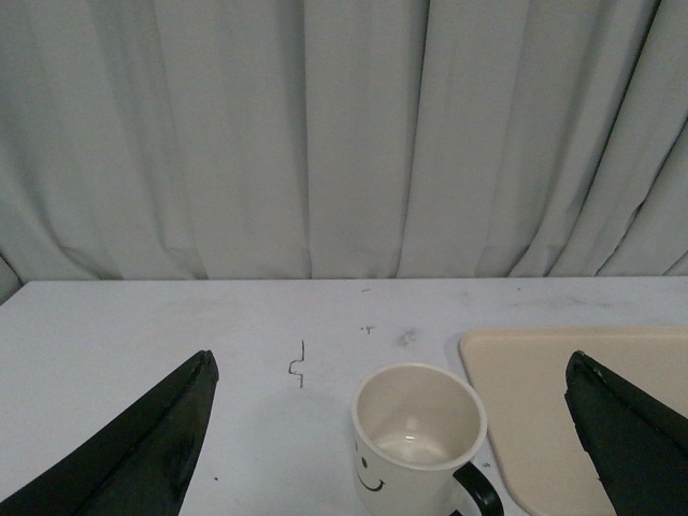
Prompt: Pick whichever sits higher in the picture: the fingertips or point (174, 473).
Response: The fingertips

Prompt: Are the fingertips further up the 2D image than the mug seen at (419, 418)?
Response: Yes

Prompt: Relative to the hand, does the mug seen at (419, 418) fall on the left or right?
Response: Right

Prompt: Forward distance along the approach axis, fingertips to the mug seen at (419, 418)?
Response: Roughly 0.177 meters

